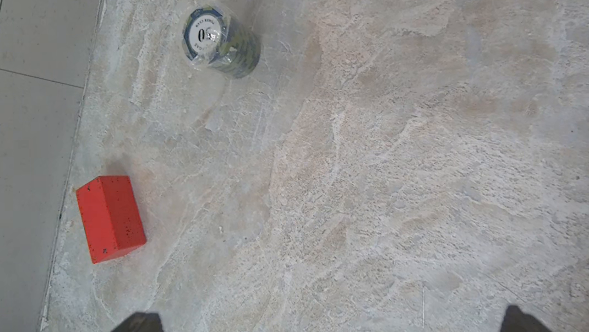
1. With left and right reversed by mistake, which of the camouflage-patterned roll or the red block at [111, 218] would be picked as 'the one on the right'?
the red block
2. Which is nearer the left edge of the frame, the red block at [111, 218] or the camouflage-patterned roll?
the red block
